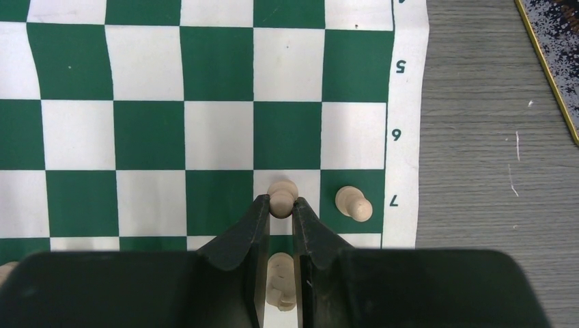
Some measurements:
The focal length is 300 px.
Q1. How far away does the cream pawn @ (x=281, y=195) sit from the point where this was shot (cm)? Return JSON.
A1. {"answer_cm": 14}

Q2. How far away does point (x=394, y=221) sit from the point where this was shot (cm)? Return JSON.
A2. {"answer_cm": 17}

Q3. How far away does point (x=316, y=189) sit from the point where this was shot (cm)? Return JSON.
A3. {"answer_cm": 17}

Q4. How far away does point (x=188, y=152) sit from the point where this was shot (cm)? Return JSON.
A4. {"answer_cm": 16}

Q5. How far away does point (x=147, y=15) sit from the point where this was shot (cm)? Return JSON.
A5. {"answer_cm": 15}

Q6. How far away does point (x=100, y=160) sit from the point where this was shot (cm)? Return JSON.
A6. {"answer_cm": 16}

